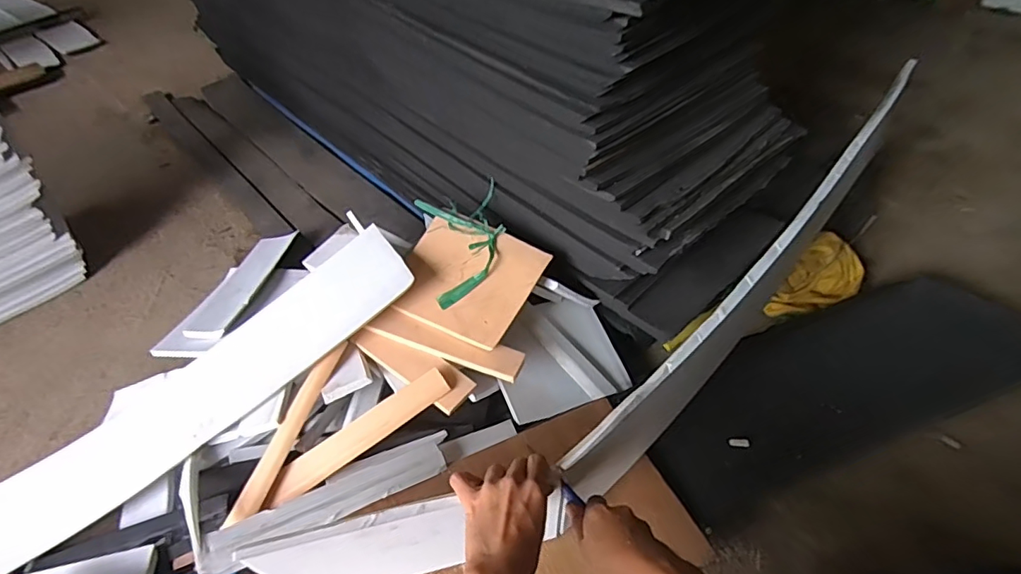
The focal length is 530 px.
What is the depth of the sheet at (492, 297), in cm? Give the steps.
Opposite edges: (411, 251), (522, 307)
Real span ≈ 17.6 cm
Span in pixels = √((522 − 411)² + (307 − 251)²) = 124 px
Depth = focal length × real span / span in pixels = 530 × 17.6 / 124 = 75.2 cm
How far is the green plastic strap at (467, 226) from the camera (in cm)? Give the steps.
Opposite edges: (420, 199), (446, 309)
Real span ≈ 16.7 cm
Span in pixels = √((446 − 420)² + (309 − 199)²) = 113 px
Depth = focal length × real span / span in pixels = 530 × 16.7 / 113 = 78.3 cm
